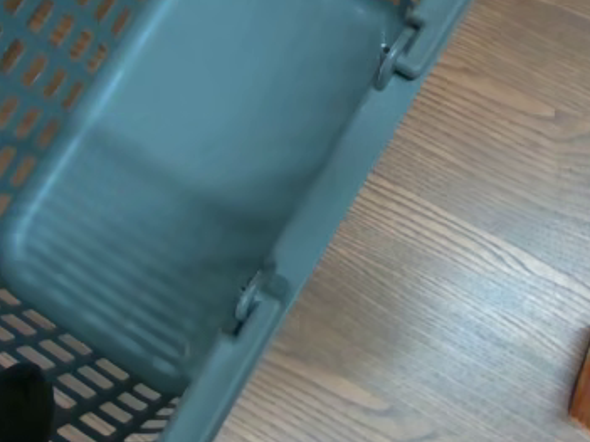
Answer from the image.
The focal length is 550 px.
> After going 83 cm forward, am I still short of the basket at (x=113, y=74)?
No
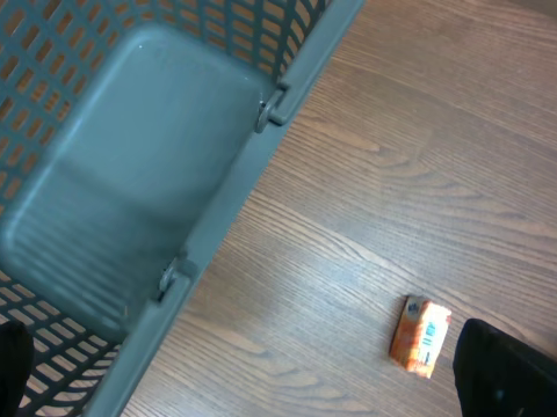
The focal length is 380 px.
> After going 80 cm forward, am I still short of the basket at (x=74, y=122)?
No
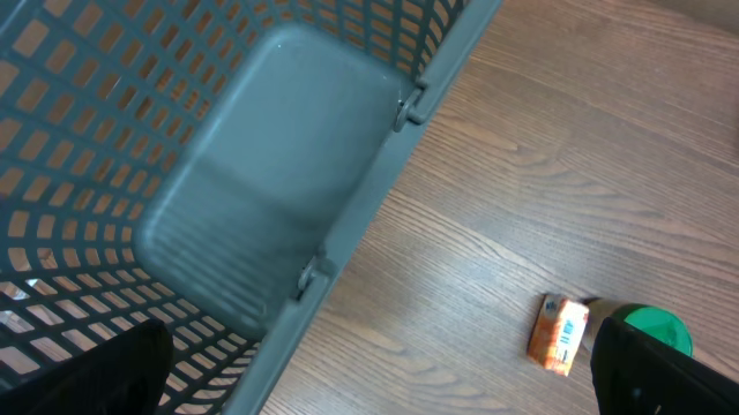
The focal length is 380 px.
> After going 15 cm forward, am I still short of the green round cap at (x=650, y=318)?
Yes
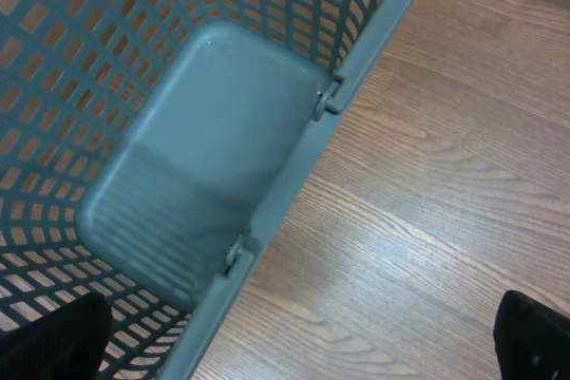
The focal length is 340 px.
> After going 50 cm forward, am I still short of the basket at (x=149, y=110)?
No
